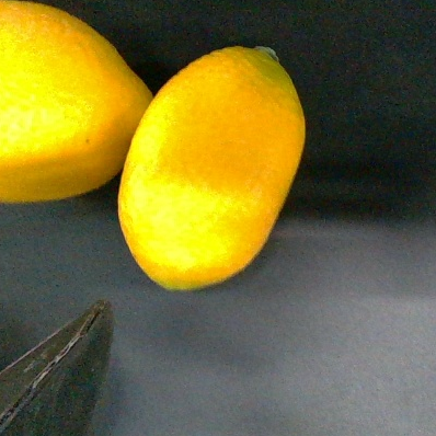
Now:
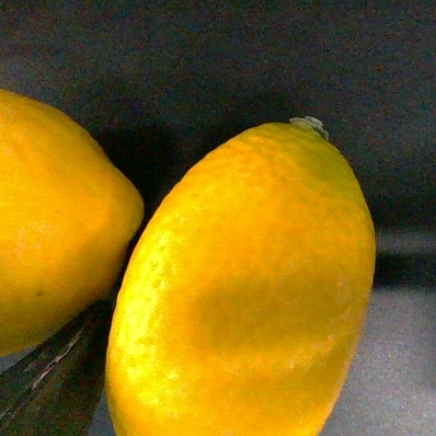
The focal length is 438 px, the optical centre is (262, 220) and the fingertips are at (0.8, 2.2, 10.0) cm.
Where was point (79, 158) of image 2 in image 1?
[117, 62]
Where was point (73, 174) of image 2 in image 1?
[114, 70]
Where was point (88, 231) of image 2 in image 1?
[120, 107]
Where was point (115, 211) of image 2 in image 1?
[137, 100]
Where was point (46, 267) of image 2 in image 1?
[93, 125]
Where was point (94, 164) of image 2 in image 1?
[126, 69]
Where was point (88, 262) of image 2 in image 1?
[119, 128]
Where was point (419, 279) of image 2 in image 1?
[358, 211]
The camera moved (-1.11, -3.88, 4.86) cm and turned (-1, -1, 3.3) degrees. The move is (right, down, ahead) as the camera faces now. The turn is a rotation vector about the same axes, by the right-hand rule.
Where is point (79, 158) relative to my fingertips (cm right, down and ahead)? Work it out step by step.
Match in image 1: (117, 62)
Lens distortion: small
Without the rotation = (117, 62) rotated by (1, 1, -3.3) degrees = (115, 63)
Shift in y = 63 - 158 = -95 px
Pixels from centre = 63 - 220 = -157 px
Depth = (focal length * move down - pixels from centre * move ahead) / shift = (438 * (-3.88) - (-157) * 4.86) / (-95) = (-1699.44 - (-763.02)) / (-95) = -936.42 / (-95) = 9.9 cm
Right of the camera = (x - centre x) * depth / focal length = (79 - 262) * 9.9 / 438 = -4.1 cm
Down from the camera = (y - centre y) * depth / focal length = (158 - 220) * 9.9 / 438 = -1.4 cm
Offset = (right, down, depth) - fingertips = (-4.1, -1.4, 9.9) - (0.8, 2.2, 10.0) = (-4.9, -3.6, -0.1) cm
Between the fingers? no
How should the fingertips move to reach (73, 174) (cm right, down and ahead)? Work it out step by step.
Match in image 1: (114, 70)
Lens distortion: small
Without the rotation = (114, 70) rotated by (1, 1, -3.3) degrees = (113, 71)
Shift in y = 71 - 174 = -103 px
Pixels from centre = 71 - 220 = -149 px
Depth = (focal length * move down - pixels from centre * move ahead) / shift = (438 * (-3.88) - (-149) * 4.86) / (-103) = (-1699.44 - (-724.14)) / (-103) = -975.3 / (-103) = 9.5 cm
Right of the camera = (x - centre x) * depth / focal length = (73 - 262) * 9.5 / 438 = -4.1 cm
Down from the camera = (y - centre y) * depth / focal length = (174 - 220) * 9.5 / 438 = -1.0 cm
Offset = (right, down, depth) - fingertips = (-4.1, -1.0, 9.5) - (0.8, 2.2, 10.0) = (-4.9, -3.2, -0.5) cm
Between the fingers? no
